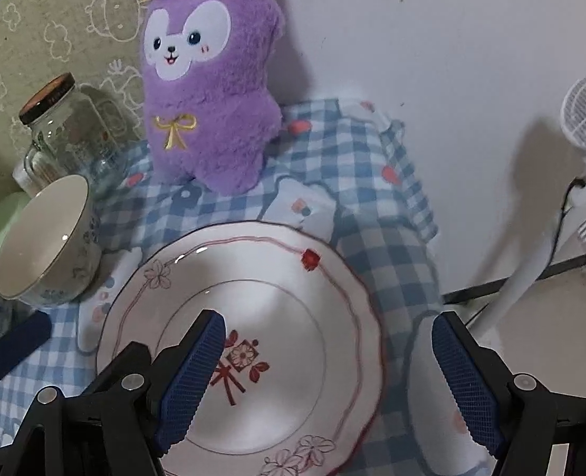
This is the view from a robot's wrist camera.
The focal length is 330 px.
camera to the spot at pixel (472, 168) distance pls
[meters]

0.447

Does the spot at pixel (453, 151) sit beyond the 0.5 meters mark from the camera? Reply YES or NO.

NO

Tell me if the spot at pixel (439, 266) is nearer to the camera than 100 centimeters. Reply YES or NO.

YES

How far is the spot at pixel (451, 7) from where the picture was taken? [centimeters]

25.3

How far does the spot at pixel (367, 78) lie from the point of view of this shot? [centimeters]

33.1

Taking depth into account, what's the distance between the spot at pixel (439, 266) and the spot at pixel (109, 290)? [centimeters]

66.0

